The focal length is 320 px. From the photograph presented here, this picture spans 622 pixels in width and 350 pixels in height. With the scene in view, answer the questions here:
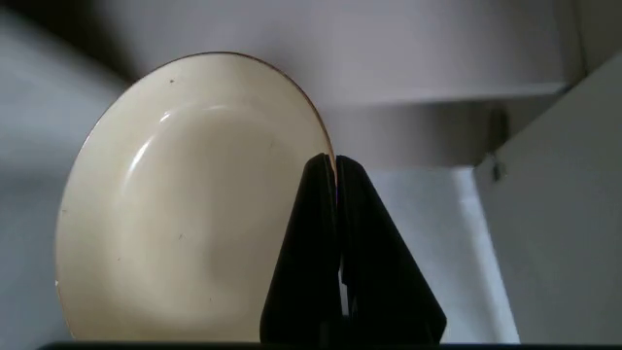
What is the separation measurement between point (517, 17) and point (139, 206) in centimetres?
34.9

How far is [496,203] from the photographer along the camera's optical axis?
450 mm

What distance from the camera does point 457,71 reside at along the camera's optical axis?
0.302 meters

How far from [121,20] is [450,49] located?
390mm

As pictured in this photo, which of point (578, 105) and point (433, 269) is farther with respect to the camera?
point (433, 269)

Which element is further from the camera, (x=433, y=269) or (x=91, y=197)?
(x=433, y=269)

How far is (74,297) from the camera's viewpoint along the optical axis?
14.3cm

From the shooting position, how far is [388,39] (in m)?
0.328

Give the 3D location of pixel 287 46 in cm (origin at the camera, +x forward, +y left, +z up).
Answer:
(35.1, 2.6, 14.0)

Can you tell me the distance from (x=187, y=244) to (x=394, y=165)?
45.4 centimetres

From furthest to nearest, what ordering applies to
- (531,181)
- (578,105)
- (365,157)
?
(365,157)
(531,181)
(578,105)

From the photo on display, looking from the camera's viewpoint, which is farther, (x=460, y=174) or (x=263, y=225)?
(x=460, y=174)

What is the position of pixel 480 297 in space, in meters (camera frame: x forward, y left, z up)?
(0.597, -0.318, -0.232)

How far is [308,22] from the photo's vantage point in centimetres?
35.1

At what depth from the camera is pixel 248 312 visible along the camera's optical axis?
0.151 metres

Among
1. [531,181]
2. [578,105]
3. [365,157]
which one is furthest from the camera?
[365,157]

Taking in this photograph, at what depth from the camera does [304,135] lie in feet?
0.499

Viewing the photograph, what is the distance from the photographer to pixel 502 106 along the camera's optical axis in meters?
0.410

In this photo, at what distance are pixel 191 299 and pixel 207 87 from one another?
0.107 metres

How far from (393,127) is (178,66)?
46.3 cm

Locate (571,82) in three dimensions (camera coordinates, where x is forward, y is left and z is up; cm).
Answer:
(26.3, -21.6, 7.5)

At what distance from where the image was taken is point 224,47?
0.366 m

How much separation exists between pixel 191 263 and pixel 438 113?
509mm
